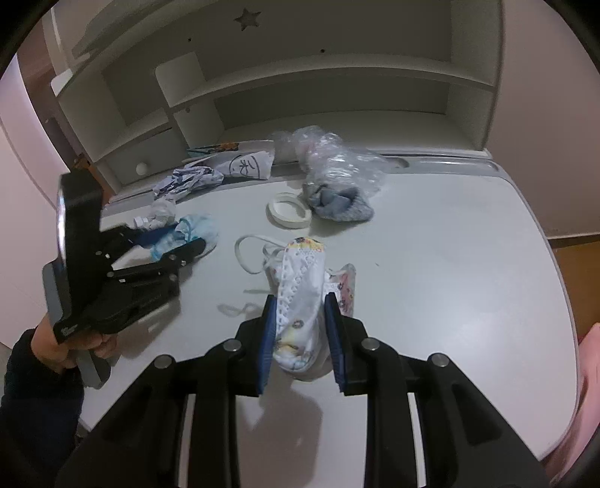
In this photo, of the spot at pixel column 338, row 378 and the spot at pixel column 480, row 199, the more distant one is the spot at pixel column 480, row 199.
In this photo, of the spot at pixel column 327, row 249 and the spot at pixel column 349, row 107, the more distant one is the spot at pixel column 349, row 107.
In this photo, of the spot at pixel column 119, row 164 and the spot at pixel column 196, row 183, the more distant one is the spot at pixel column 119, row 164.
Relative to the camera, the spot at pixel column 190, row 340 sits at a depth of seven inches.
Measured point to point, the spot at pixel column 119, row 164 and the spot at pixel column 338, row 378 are twenty-one inches apart.
